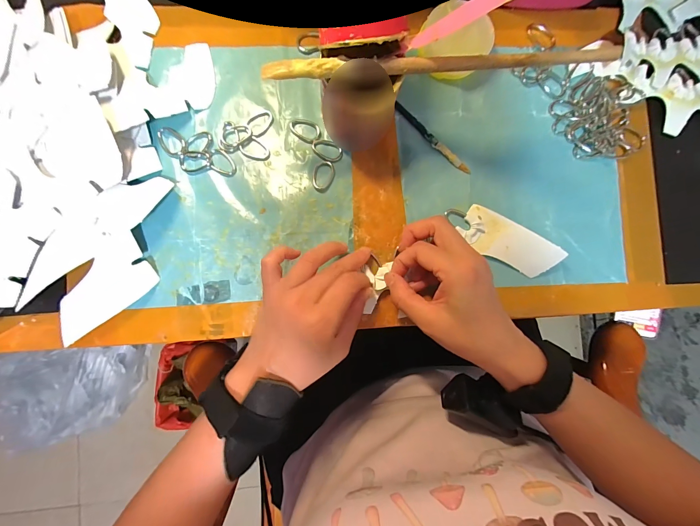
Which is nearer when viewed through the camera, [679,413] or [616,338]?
[616,338]

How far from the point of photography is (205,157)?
0.910ft

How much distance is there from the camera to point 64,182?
9.07 inches

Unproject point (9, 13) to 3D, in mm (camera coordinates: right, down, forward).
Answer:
(-284, -207, 247)

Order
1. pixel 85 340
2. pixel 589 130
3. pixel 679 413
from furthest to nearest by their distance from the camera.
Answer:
1. pixel 679 413
2. pixel 589 130
3. pixel 85 340

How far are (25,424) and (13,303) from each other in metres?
0.84

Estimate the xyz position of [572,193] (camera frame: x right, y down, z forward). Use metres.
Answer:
(0.228, -0.071, 0.304)

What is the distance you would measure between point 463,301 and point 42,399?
110.5 centimetres

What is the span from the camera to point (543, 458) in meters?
0.27

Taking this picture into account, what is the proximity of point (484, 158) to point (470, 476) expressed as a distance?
0.27 m

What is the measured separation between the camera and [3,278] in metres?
0.25

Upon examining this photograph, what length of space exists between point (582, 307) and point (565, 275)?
0.113 feet

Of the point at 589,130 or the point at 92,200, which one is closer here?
the point at 92,200

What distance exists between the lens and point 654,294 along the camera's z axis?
0.31m

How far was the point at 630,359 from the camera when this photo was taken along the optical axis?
1.273 feet

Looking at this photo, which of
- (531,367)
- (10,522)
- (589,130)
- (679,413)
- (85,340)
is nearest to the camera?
(531,367)

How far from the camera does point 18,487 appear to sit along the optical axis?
978 millimetres

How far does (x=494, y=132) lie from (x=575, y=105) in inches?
3.65

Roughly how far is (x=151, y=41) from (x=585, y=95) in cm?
42.5

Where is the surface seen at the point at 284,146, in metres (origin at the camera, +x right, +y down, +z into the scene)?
(-0.063, -0.111, 0.283)

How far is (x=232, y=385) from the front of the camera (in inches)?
9.38

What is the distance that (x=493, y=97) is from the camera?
11.84 inches

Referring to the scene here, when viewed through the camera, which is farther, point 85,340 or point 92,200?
point 85,340
